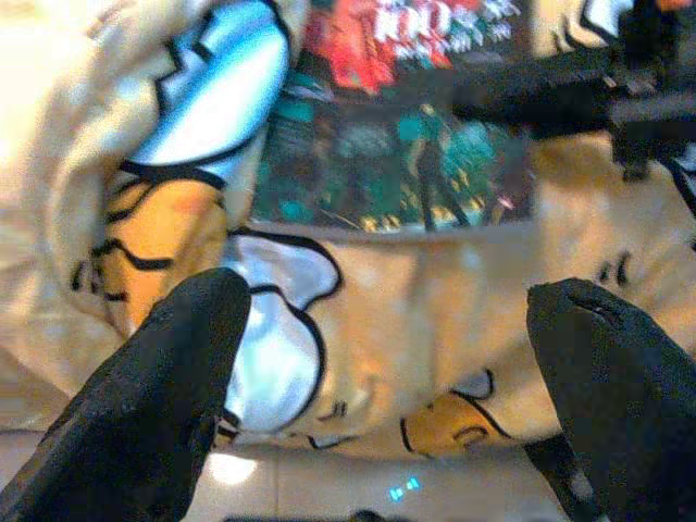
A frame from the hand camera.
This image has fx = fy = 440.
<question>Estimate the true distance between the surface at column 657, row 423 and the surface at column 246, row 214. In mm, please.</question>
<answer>208 mm</answer>
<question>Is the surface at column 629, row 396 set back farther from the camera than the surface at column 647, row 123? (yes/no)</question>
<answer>no</answer>
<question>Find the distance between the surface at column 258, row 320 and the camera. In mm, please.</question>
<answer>253 mm</answer>
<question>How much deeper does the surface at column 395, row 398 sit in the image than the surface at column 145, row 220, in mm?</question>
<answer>93 mm</answer>
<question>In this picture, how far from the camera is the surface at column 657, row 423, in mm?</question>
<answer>62 mm</answer>
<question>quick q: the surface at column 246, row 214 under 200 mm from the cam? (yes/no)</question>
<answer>no</answer>
